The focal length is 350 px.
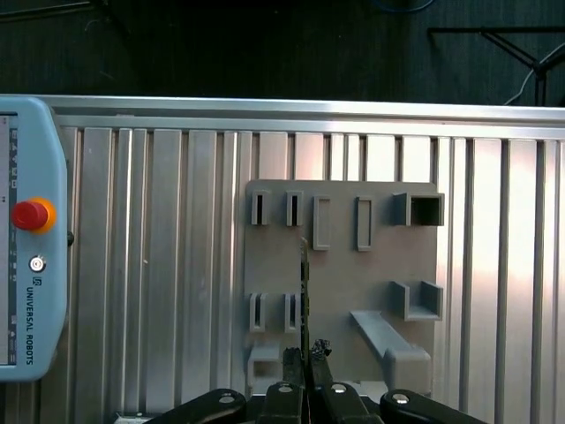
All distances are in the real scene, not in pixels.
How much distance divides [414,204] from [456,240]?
0.063 m

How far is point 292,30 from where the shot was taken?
1.180 m

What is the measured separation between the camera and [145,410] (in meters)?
0.390

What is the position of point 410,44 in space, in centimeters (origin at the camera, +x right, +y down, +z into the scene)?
(43.6, -58.3, 117.5)

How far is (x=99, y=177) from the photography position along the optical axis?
0.387m

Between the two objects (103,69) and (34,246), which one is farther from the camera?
(103,69)

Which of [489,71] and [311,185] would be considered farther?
[489,71]

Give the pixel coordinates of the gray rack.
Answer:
(371, 265)

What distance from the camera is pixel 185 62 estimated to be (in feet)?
3.877

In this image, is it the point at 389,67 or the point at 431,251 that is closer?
the point at 431,251

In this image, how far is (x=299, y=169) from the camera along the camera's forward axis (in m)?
0.387

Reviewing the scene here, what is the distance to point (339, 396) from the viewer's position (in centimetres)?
10.6

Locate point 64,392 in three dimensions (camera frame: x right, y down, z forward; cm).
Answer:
(-24.4, 19.9, 39.1)

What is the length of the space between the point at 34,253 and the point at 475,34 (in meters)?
1.388

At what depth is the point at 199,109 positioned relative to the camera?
1.277 feet

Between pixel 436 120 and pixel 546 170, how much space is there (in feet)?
0.435

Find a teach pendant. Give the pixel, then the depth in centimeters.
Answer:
(27, 292), 35.5 centimeters

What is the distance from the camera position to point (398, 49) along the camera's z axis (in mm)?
1175

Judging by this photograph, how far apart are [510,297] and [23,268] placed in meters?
0.520
